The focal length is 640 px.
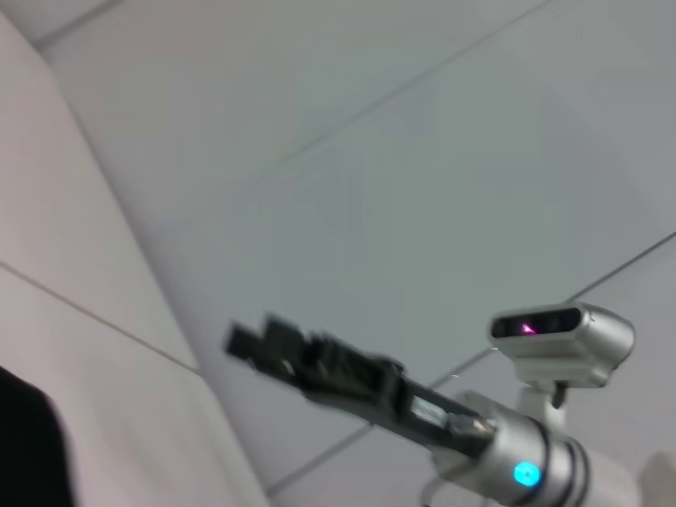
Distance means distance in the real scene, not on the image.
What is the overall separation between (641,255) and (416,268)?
0.880ft

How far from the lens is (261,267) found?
848 mm

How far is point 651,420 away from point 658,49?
1.642 feet

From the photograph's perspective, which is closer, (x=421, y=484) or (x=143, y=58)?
(x=421, y=484)

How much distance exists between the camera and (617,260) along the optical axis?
0.78m

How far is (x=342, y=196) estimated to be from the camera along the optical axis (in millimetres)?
864

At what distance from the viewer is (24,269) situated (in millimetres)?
487

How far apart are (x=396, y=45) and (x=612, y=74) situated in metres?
0.29

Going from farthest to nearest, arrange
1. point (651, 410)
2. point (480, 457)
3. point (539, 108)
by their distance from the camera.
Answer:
point (539, 108)
point (651, 410)
point (480, 457)

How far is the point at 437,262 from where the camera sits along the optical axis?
0.81 m

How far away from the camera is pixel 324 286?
2.708ft

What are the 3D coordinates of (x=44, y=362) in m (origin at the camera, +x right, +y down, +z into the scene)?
(-0.190, 0.070, 0.431)

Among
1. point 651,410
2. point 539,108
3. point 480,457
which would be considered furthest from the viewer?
point 539,108

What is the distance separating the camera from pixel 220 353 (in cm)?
81.8

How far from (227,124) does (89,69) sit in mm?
254

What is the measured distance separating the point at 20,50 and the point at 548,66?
72.8 centimetres

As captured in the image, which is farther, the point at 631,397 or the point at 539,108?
the point at 539,108

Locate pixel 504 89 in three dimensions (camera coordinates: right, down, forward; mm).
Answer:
(237, -230, 886)

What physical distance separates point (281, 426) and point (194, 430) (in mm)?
162

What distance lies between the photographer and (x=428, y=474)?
2.409 feet

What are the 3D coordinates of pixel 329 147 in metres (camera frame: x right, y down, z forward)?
(-0.003, -0.152, 0.892)

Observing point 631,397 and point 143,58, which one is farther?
point 143,58

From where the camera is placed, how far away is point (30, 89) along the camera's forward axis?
0.82m
